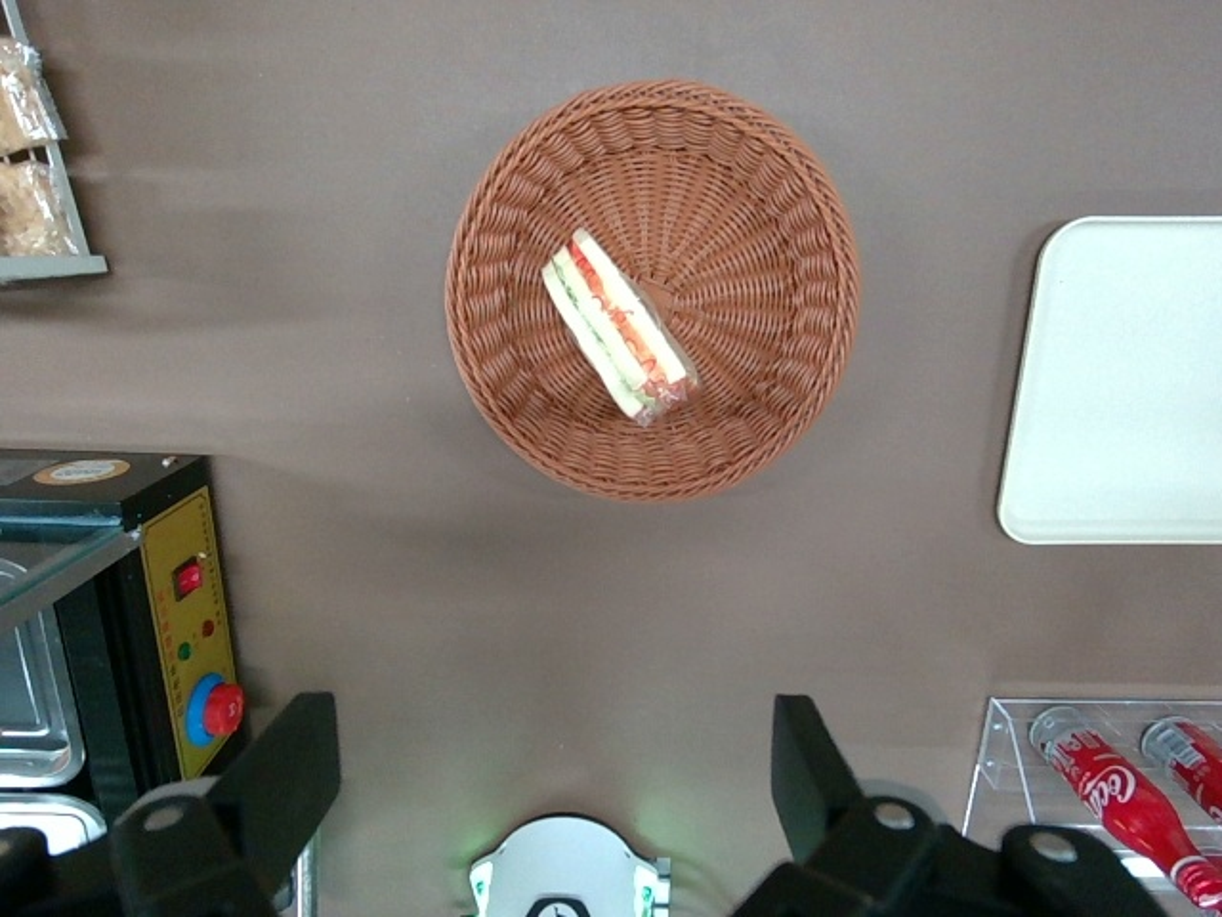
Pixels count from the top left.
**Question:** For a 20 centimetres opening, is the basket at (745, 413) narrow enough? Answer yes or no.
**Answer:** No.

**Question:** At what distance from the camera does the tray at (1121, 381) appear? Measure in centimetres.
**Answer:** Roughly 59.3 centimetres.

